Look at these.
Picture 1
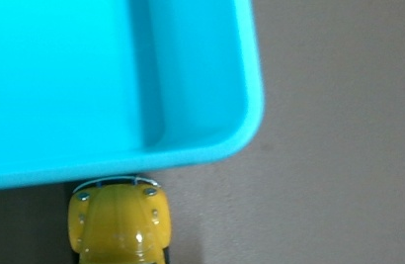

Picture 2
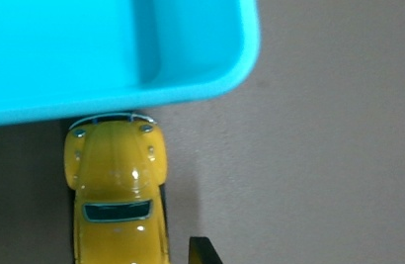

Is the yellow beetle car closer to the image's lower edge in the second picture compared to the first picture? No
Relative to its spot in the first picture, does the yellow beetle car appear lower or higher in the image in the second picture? Higher
